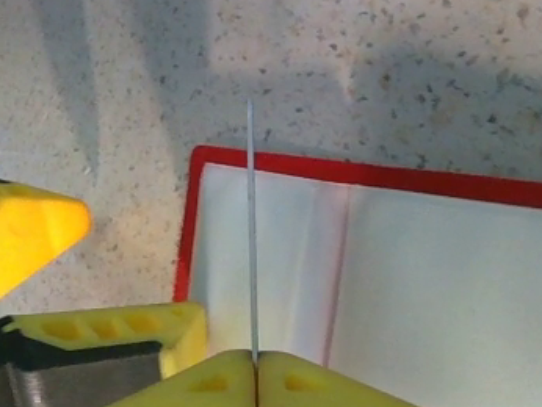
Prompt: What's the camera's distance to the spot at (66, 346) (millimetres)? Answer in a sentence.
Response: The spot at (66, 346) appears at a camera distance of 149 millimetres.

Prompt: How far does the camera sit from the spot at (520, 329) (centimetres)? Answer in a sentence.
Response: Seen from the camera, the spot at (520, 329) lies at a depth of 12.5 centimetres.

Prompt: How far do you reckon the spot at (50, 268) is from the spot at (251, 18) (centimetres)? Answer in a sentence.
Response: The vector from the spot at (50, 268) to the spot at (251, 18) has a length of 17.9 centimetres.

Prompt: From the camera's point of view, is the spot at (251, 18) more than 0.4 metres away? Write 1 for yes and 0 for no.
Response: 0

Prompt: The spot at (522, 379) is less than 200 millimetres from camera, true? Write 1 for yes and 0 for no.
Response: 1

